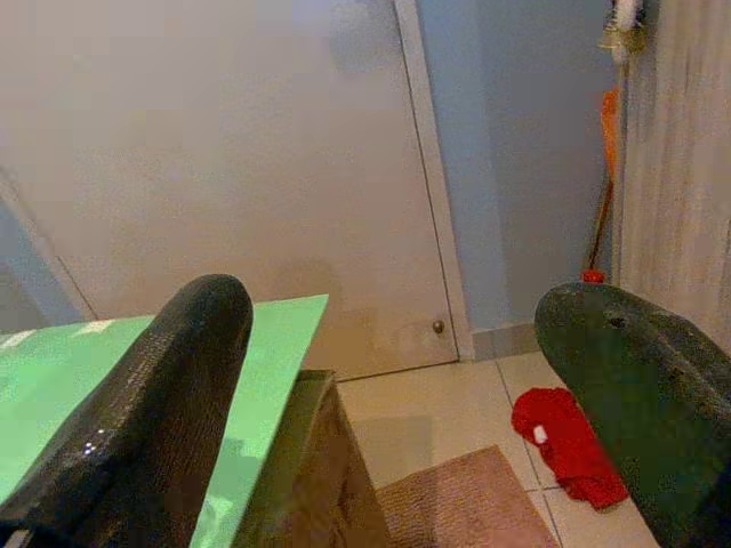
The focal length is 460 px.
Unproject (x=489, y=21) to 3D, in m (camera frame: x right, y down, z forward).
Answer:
(0.223, -0.436, 0.810)

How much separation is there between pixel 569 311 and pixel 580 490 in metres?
0.877

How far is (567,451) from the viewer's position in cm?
84.7

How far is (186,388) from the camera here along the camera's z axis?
6.9 cm

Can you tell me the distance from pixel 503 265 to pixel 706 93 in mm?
611

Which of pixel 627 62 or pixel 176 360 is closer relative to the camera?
pixel 176 360

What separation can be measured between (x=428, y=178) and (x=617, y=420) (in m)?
0.887

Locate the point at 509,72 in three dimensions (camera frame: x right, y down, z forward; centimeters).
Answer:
(26.9, -35.8, 84.0)

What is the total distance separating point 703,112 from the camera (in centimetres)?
42.4

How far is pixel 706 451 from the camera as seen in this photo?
62mm

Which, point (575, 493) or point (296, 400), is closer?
point (296, 400)

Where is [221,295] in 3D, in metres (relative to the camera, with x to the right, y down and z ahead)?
(-0.028, 0.005, 0.091)

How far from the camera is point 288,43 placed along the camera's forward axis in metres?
0.854

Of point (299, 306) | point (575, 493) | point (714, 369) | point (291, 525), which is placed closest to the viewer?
point (714, 369)

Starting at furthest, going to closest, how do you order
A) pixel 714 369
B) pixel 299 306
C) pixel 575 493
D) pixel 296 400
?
1. pixel 575 493
2. pixel 299 306
3. pixel 296 400
4. pixel 714 369

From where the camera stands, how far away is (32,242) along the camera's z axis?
1111mm

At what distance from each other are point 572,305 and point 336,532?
1.561 ft

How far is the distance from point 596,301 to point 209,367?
7.0 centimetres

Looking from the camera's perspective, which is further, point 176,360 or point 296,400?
point 296,400

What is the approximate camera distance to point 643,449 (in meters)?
0.074

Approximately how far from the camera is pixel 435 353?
1.132 metres

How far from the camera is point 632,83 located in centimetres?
54.6
